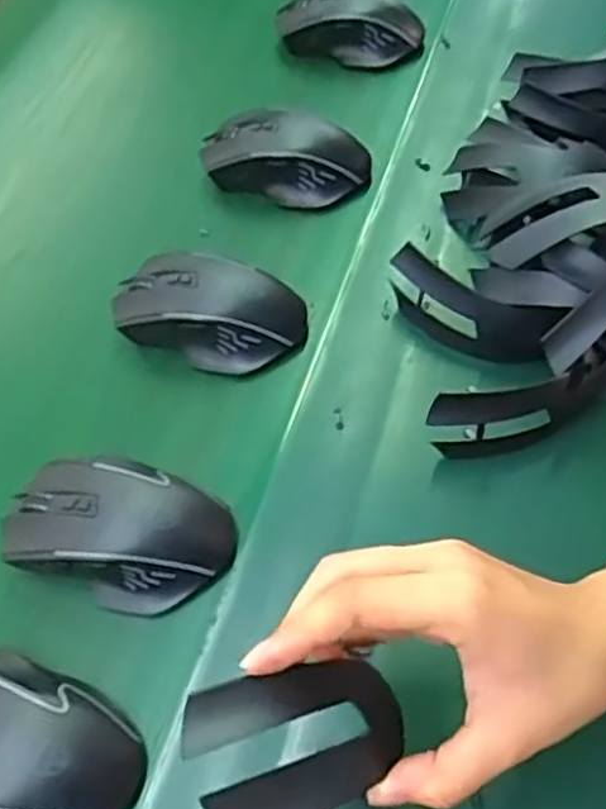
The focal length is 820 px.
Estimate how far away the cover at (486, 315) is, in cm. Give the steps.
Edge pixels: (391, 260), (550, 329)
True span: about 10.2 cm
Span in the image = sqrt((550 - 391)^2 + (329 - 260)^2) = 173 px
Depth = focal length * true span / span in the image = 820 * 10.2 / 173 = 48.3 cm
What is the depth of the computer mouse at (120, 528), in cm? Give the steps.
Edge pixels: (23, 489), (220, 578)
True span: about 11.3 cm
Span in the image = sqrt((220 - 23)^2 + (578 - 489)^2) = 216 px
Depth = focal length * true span / span in the image = 820 * 11.3 / 216 = 42.9 cm
